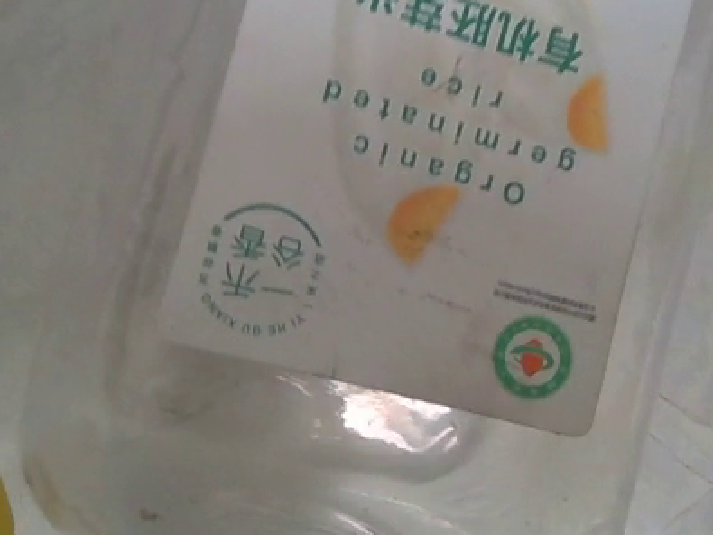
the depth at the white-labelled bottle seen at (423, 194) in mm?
Roughly 94 mm

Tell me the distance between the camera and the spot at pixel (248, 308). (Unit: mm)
Roughly 91 mm

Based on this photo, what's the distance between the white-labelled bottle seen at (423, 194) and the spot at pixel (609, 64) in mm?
Roughly 33 mm

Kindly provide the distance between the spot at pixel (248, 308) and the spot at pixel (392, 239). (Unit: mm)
Roughly 21 mm

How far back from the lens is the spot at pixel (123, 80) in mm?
Roughly 135 mm

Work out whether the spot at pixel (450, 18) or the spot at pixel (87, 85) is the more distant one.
The spot at pixel (87, 85)

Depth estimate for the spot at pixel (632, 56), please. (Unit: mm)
Roughly 98 mm

